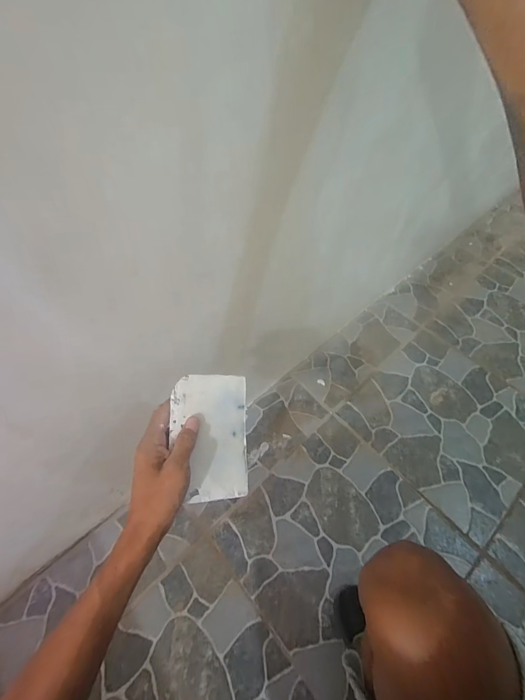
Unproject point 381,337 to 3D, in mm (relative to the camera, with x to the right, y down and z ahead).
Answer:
(348, -38, 909)

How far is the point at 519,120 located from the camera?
0.23 m

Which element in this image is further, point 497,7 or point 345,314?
point 345,314

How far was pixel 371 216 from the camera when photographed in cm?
61.7

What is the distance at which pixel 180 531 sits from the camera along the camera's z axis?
0.67 metres

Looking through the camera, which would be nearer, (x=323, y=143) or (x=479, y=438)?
(x=323, y=143)

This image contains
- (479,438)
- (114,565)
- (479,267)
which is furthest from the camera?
(479,267)

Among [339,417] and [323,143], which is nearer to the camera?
[323,143]

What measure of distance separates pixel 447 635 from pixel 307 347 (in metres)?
0.65

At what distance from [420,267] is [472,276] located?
0.16 metres

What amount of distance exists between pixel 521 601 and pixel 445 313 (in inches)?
27.11

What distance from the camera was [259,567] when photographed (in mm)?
631

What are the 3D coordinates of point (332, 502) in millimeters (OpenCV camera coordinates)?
(154, 337, 684)

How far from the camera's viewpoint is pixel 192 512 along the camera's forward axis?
68.4cm

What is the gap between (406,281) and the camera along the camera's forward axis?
1013 mm

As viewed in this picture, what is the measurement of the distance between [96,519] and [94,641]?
0.41 meters

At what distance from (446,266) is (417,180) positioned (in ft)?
1.61

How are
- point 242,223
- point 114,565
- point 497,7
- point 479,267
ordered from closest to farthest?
point 497,7, point 114,565, point 242,223, point 479,267

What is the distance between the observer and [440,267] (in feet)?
3.41

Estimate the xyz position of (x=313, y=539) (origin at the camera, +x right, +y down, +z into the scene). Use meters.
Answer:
(0.108, 0.397, 0.651)

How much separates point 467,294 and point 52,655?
1.16 m

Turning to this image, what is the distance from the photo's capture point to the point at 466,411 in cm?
78.5

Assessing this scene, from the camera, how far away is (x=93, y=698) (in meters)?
0.53
